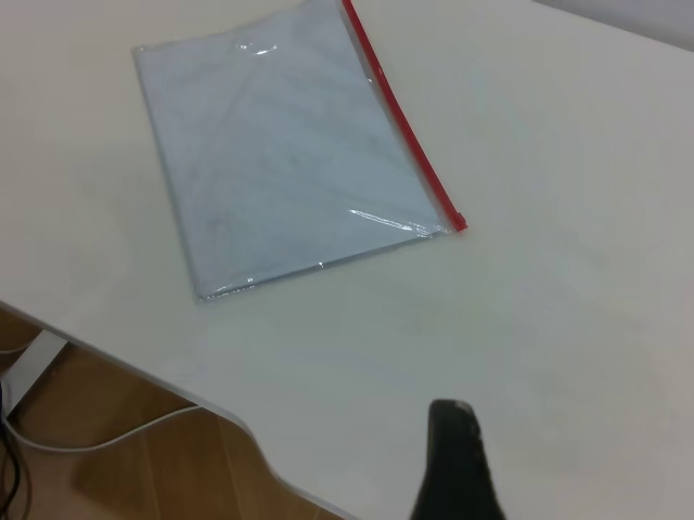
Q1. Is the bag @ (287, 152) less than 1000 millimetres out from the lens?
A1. Yes.

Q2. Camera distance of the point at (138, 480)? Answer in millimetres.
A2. 1240 millimetres.

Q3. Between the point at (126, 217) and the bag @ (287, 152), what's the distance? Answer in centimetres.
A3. 15.5 centimetres.

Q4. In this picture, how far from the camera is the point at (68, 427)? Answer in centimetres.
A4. 129.1 centimetres.

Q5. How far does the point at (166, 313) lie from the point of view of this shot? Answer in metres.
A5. 0.521 metres.

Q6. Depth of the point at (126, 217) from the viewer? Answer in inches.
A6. 22.4 inches.

